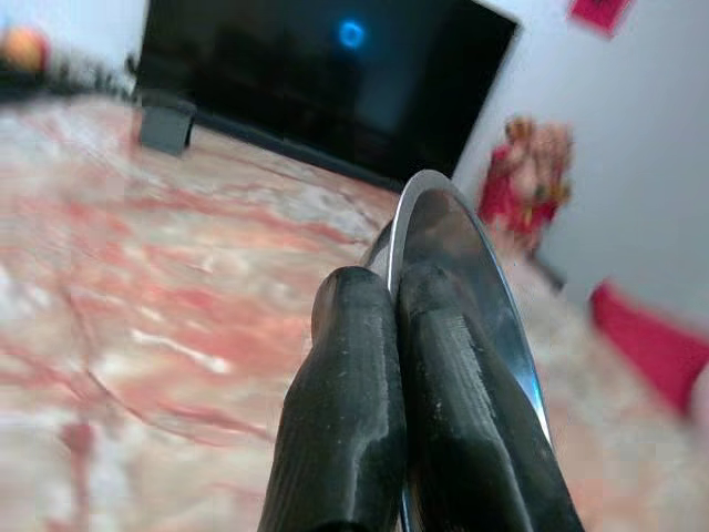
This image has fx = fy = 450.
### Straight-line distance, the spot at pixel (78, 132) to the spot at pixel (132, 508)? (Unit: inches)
23.2 in

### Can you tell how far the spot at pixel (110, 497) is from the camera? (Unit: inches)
8.2 in

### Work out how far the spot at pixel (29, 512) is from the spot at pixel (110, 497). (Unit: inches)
1.2 in

